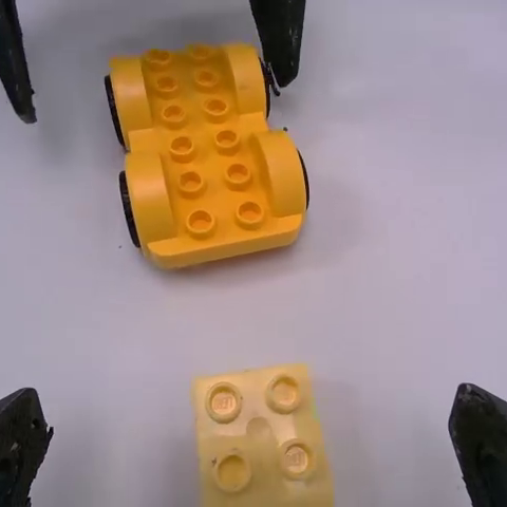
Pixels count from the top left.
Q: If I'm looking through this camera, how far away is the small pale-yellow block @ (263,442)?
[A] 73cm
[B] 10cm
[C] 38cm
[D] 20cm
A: [B]
